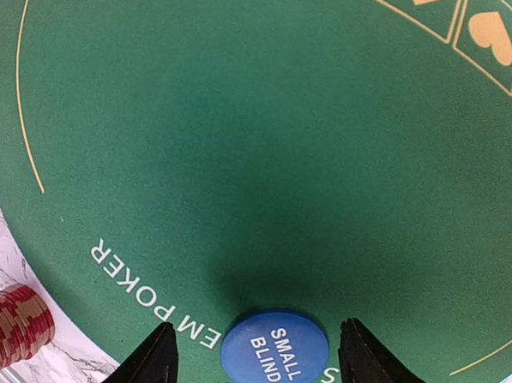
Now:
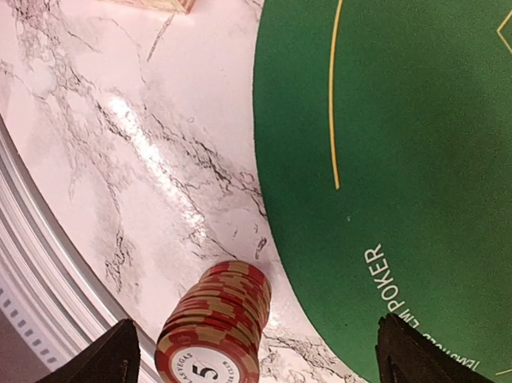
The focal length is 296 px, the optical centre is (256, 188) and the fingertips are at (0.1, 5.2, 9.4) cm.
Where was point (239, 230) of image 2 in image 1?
[8, 255]
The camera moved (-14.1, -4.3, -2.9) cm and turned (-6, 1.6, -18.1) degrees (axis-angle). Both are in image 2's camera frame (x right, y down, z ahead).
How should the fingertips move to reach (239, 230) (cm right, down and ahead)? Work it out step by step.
Same point in image 1: (8, 255)
Lens distortion: too large to triangulate
Depth by eye ≈ 15.2 cm
Right of the camera = (x − centre x) × depth ÷ focal length = (239 − 256) × 15.2 ÷ 296 = -0.9 cm
Down from the camera = (y − centre y) × depth ÷ focal length = (230 − 188) × 15.2 ÷ 296 = 2.2 cm
From the fingertips = (right, down, depth) − fingertips = (-0.9, 2.2, 15.2) − (0.1, 5.2, 9.4) = (-1.0, -3.0, 5.8) cm
Is that point where the fingertips would close? no
